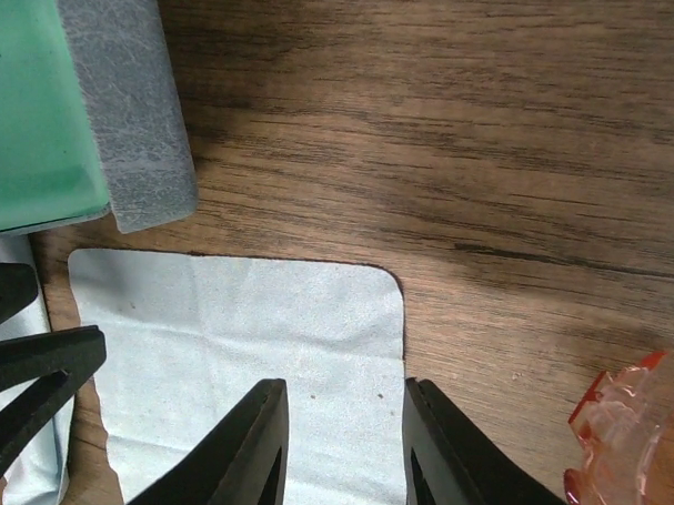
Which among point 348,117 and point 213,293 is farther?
point 213,293

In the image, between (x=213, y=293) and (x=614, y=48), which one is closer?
(x=614, y=48)

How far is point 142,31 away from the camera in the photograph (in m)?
0.083

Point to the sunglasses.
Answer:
(639, 440)

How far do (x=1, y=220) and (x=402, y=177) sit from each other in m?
0.110

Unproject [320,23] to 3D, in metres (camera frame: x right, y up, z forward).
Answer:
(-0.004, 0.061, 0.115)

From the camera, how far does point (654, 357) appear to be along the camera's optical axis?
0.109m

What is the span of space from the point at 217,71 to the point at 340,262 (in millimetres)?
68

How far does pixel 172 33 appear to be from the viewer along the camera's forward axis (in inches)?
5.13

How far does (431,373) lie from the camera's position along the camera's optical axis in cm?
13.2

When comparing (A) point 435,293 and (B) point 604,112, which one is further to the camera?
(A) point 435,293

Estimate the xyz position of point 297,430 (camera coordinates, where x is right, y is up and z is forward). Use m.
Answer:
(-0.014, -0.064, 0.157)

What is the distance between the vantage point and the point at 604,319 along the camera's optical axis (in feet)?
0.365

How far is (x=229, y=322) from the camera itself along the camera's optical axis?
0.504ft

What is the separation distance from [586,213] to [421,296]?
48 mm

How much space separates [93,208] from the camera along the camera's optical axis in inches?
4.99

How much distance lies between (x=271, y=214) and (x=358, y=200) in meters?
0.029

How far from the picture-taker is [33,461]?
206mm
